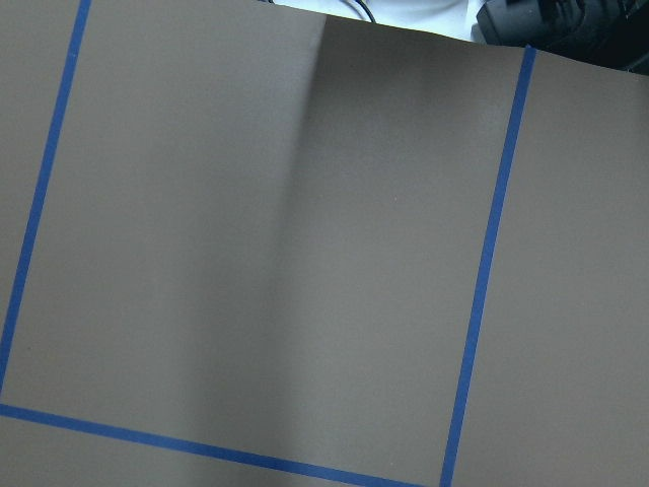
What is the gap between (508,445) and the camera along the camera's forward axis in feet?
1.342

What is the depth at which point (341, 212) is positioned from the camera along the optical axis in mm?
416

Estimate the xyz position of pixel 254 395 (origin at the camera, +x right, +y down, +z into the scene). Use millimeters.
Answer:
(-62, 134, 410)

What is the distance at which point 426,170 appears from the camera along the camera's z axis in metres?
0.418

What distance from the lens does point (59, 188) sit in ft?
1.363

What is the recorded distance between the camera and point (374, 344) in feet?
1.352

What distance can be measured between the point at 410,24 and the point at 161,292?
0.386 metres

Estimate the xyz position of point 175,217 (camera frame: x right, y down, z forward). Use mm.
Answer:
(-132, -21, 415)

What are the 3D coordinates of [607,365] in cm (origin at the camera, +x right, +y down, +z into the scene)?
(25.0, 10.9, 41.2)

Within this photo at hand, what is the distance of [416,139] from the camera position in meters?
0.419

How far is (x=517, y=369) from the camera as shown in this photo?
41.2 centimetres

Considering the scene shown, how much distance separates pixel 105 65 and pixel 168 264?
7.40 inches

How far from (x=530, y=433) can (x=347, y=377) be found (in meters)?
0.168

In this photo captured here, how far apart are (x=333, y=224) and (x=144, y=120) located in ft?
0.633

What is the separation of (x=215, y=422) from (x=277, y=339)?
0.295 feet

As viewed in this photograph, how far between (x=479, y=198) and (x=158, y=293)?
29.7cm

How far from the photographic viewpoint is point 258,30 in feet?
1.383

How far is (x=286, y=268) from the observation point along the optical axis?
1.359ft
